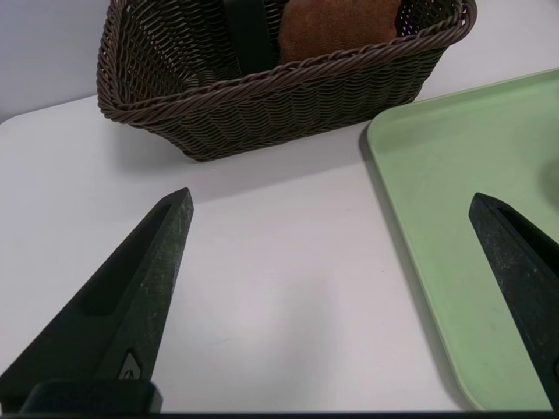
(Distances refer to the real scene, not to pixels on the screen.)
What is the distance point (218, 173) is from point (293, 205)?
8.6 centimetres

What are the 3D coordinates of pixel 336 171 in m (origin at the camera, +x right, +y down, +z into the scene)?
(0.052, -0.034, 0.338)

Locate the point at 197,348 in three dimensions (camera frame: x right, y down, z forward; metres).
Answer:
(-0.059, 0.100, 0.273)

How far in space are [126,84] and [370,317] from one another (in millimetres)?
275

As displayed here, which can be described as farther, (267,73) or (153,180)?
(153,180)

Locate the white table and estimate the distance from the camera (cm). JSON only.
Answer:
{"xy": [256, 302], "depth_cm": 28.3}

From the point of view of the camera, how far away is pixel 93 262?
0.34 m

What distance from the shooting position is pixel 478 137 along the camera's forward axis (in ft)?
1.06

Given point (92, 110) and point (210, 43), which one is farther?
point (92, 110)

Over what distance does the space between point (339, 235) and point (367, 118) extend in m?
0.13

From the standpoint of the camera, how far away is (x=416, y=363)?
0.23 metres

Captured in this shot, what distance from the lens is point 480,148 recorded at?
315mm

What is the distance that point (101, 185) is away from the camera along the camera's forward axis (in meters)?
0.39

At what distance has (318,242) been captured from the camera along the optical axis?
30.0 centimetres

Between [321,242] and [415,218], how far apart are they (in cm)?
7.7

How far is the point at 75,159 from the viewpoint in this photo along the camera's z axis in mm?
422

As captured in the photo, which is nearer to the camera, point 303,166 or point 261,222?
point 261,222

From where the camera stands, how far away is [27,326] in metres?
0.31
